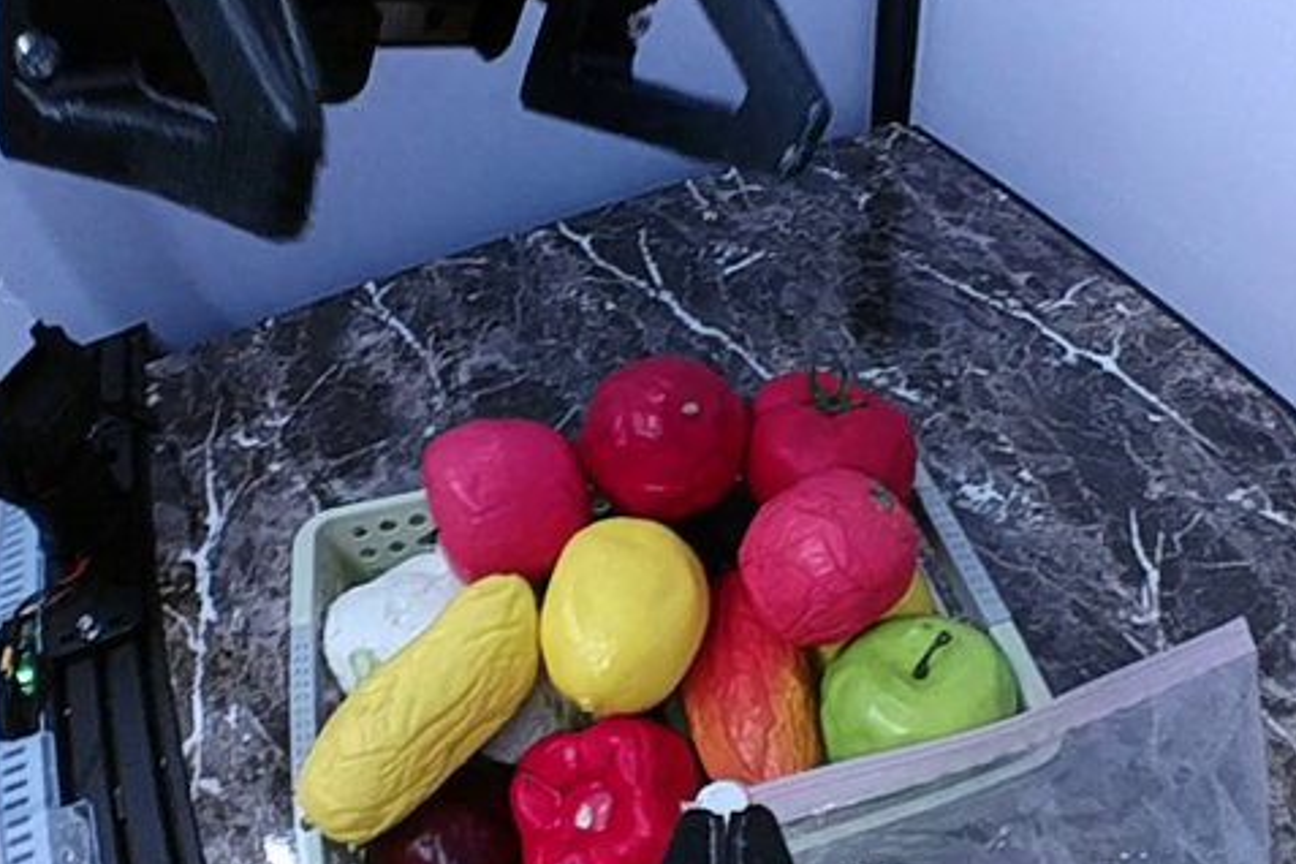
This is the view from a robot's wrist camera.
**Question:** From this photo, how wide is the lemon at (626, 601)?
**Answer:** roughly 6.2 centimeters

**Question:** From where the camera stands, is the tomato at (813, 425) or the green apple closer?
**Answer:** the green apple

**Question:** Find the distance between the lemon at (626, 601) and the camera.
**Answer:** roughly 33.0 centimeters

